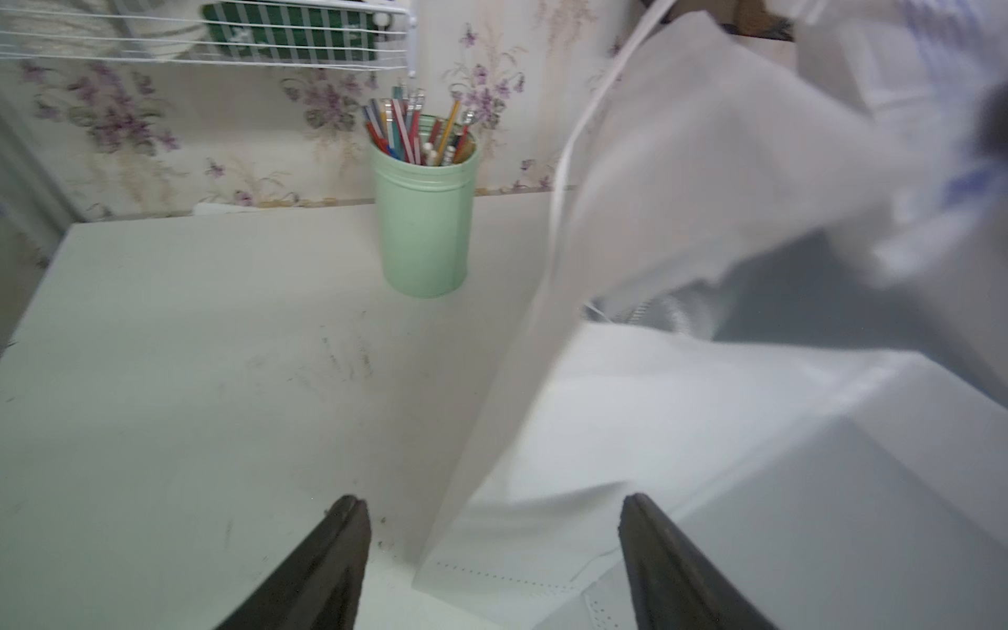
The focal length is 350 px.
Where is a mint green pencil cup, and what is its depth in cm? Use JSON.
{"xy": [421, 195], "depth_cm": 32.0}
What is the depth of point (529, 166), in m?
0.620
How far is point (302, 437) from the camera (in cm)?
30.3
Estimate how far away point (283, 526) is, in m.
0.262
